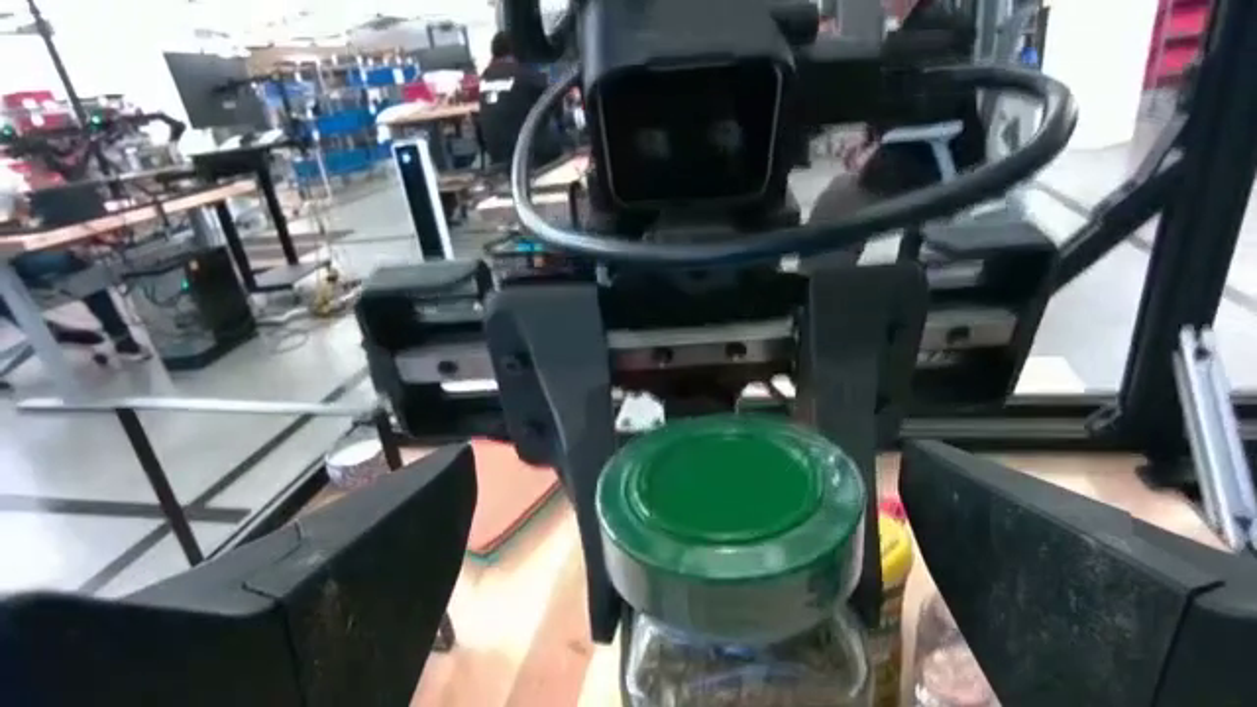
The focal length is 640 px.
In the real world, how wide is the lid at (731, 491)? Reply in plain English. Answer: Around 4.3 cm across.
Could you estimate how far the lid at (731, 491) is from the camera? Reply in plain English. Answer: Approximately 10.4 cm.
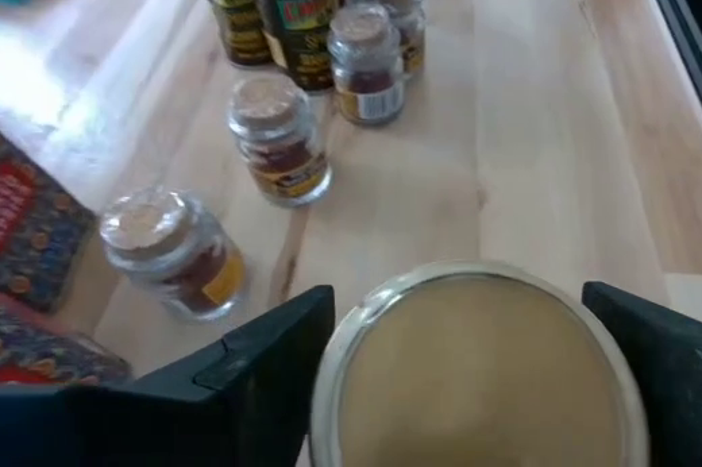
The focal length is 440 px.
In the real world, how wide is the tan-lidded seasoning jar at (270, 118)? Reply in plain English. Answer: Around 3.8 cm across.
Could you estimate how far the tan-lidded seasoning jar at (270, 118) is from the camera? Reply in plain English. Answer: Approximately 19.3 cm.
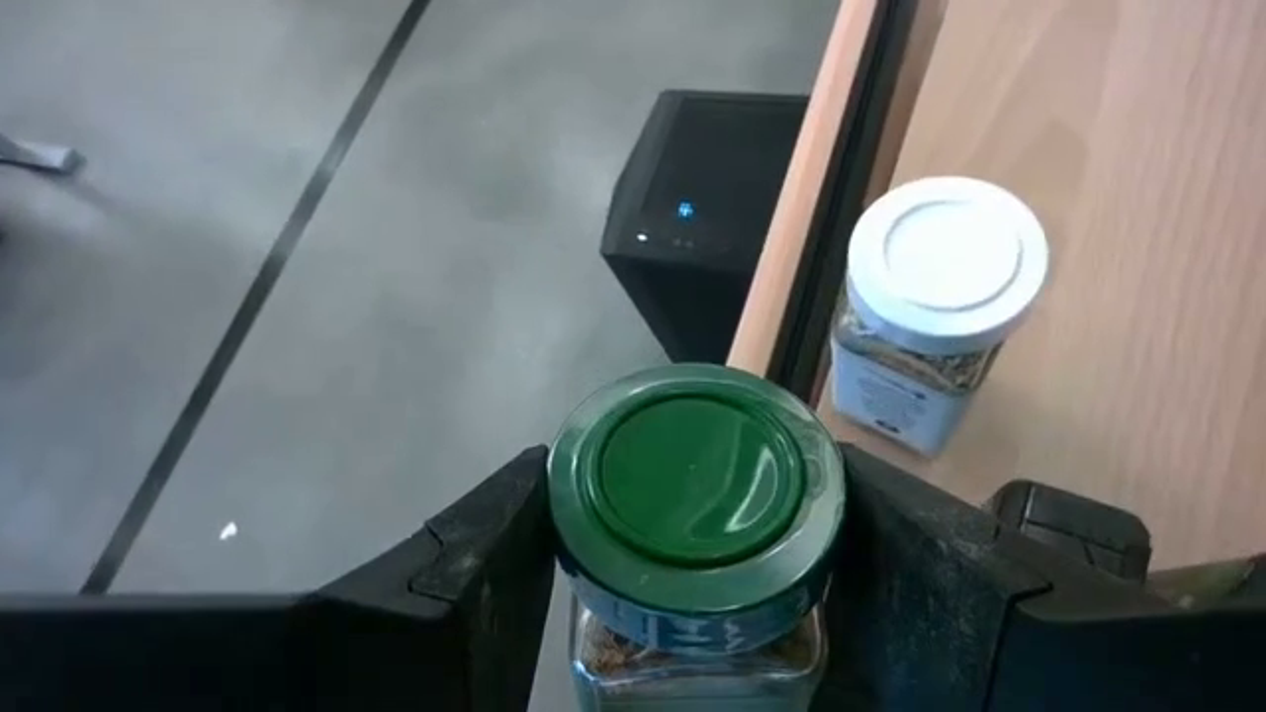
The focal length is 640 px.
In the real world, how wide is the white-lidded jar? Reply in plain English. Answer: Around 3.9 cm across.
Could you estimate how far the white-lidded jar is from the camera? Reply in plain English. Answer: Approximately 15.1 cm.
